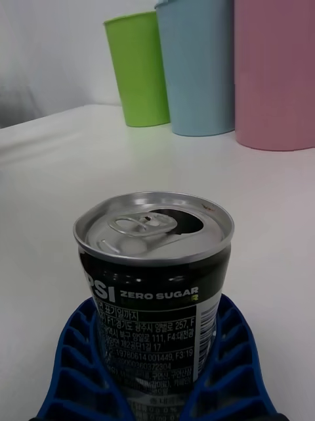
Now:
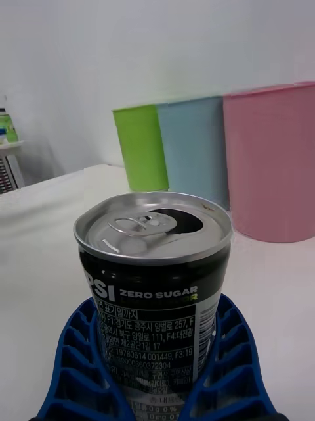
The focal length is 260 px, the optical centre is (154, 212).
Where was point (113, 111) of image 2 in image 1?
[105, 23]
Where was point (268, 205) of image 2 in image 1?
[278, 108]
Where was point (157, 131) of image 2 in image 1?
[154, 46]
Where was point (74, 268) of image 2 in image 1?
[74, 182]
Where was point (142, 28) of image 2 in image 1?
out of view
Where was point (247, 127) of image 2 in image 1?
[263, 12]
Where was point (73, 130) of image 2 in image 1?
[56, 68]
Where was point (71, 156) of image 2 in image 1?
[55, 100]
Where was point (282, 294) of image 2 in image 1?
[294, 187]
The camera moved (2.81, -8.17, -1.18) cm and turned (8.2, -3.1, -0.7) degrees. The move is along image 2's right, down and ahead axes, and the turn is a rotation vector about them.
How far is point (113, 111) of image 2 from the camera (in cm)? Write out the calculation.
In image 1: (105, 23)
Lens distortion: too large to triangulate
Estimated depth ≈ 60.5 cm
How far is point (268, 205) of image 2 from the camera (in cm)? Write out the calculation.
In image 1: (278, 108)
Lens distortion: small
Without the rotation = (278, 108) rotated by (-8.2, 3.1, 0.7) degrees = (291, 148)
Shift in y = 148 − 205 = -57 px
Pixels from centre = 148 − 212 = -64 px
Depth = (focal length × move down − pixels from centre × move ahead) ÷ shift = (260 × (-8.17) − (-64) × (-1.18)) ÷ (-57) = (-2124.2 − 75.52) ÷ (-57) = -2199.72 ÷ (-57) = 38.6 cm
